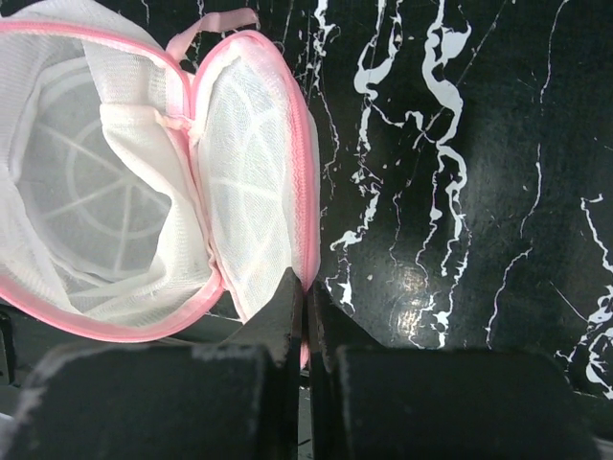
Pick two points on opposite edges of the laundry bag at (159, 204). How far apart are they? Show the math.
Physical size ≈ 15.9 cm
Endpoints: (159, 45), (159, 337)
Size in the image = 337 - 45 = 292 px
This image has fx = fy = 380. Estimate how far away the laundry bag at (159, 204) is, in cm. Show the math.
Distance = focal length * physical size / size in the image = 380 * 15.9 / 292 = 20.7 cm
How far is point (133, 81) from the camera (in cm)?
20.0
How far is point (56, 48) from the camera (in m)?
0.188
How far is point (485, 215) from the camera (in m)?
0.226
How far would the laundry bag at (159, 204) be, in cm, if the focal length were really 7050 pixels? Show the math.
Distance = focal length * physical size / size in the image = 7050 * 15.9 / 292 = 383.9 cm
